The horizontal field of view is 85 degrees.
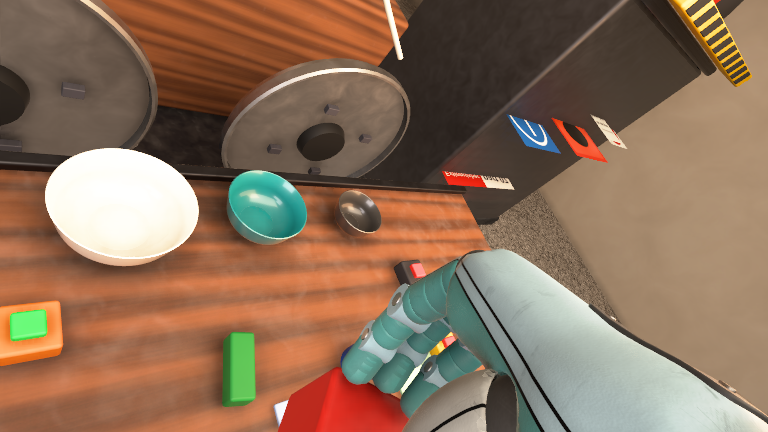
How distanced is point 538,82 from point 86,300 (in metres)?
1.48

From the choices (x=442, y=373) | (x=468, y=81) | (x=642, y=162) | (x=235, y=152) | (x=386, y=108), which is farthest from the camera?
(x=642, y=162)

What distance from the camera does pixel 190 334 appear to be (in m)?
0.50

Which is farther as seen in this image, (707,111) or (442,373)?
(707,111)

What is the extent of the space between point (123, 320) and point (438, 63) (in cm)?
163.7

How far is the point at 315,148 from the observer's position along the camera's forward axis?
1029mm

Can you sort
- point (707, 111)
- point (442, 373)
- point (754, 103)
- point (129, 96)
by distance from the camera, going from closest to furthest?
1. point (442, 373)
2. point (129, 96)
3. point (754, 103)
4. point (707, 111)

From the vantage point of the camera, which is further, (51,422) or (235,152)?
(235,152)

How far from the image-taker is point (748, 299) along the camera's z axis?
2.68m

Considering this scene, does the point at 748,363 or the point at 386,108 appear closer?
the point at 386,108

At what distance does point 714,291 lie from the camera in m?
2.81

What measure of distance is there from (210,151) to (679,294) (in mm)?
3223

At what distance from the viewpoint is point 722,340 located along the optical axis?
277.9 centimetres

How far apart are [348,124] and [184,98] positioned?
0.47 metres

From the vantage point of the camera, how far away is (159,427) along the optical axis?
432 millimetres

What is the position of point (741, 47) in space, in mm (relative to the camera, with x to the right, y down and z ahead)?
(2319, -1093, 2703)

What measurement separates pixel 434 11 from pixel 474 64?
13.86 inches

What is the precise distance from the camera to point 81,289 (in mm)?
457

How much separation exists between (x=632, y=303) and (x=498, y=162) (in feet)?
6.60

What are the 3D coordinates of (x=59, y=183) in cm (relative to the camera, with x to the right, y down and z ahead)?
(-35.5, -3.6, 45.6)

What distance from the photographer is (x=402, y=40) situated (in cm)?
196.2

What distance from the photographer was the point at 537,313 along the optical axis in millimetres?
98

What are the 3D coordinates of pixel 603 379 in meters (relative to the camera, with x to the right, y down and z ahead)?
(0.039, 0.029, 0.074)
